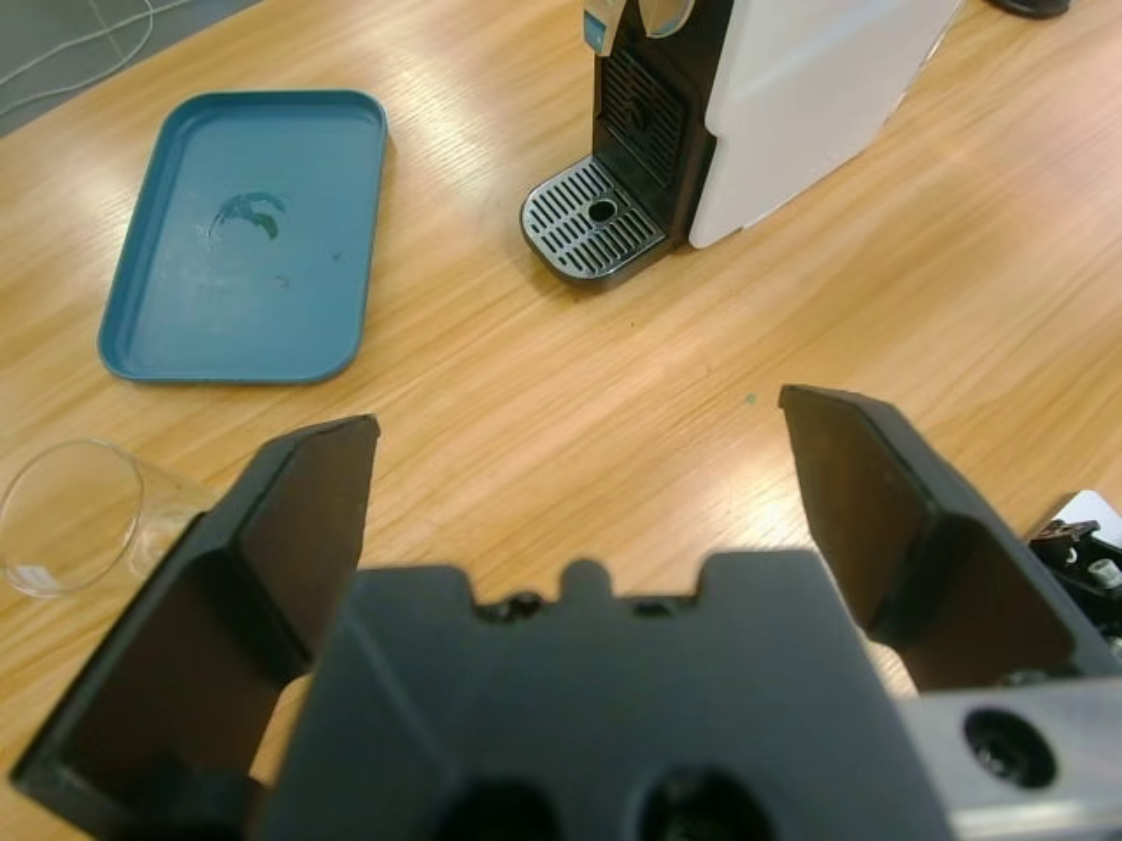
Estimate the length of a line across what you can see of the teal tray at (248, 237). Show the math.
Actual span ≈ 17.4 cm
Edge pixels: (131, 222), (373, 251)
Span in the image = √((373 − 131)² + (251 − 222)²) = 244 px
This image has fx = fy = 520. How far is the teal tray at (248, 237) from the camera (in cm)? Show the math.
Depth = focal length × actual span / span in the image = 520 × 17.4 / 244 = 37.1 cm
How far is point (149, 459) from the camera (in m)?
0.323
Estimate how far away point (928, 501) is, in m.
0.072
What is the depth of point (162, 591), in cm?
6.5
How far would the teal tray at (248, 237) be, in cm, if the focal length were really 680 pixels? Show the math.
Depth = focal length × actual span / span in the image = 680 × 17.4 / 244 = 48.5 cm
